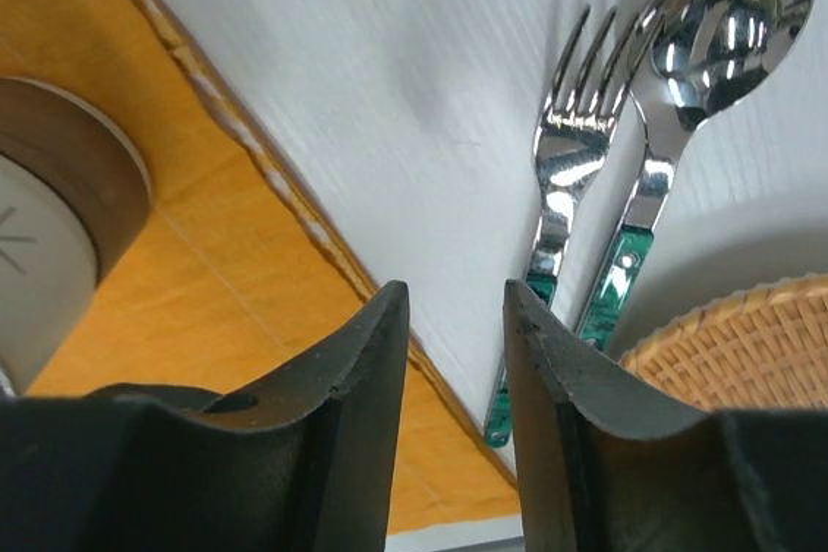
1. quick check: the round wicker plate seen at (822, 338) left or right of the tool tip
Right
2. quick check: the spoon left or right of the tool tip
Right
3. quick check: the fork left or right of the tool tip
Right
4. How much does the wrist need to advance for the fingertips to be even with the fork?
About 56mm
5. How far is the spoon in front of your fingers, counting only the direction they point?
About 45mm
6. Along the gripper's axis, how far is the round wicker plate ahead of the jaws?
About 22mm
